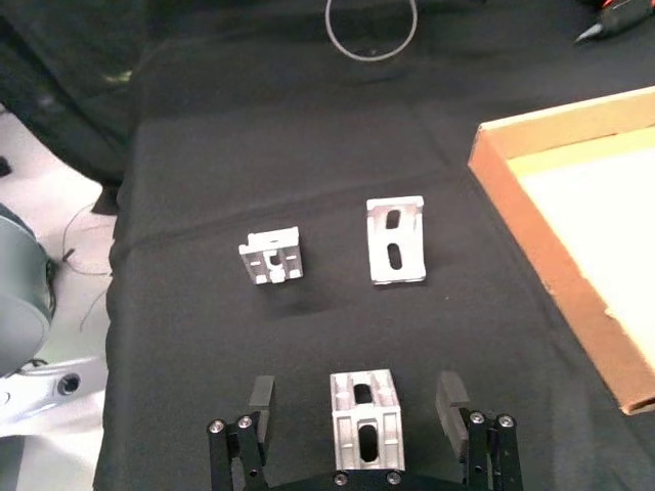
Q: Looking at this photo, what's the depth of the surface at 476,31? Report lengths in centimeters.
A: 43.1 centimeters
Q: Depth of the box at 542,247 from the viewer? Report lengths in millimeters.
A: 253 millimeters
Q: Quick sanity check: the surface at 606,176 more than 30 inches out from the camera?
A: no
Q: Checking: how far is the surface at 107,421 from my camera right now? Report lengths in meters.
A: 0.229 meters
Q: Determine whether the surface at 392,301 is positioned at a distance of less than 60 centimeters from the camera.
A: yes
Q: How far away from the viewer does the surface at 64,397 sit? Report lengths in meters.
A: 0.660 meters
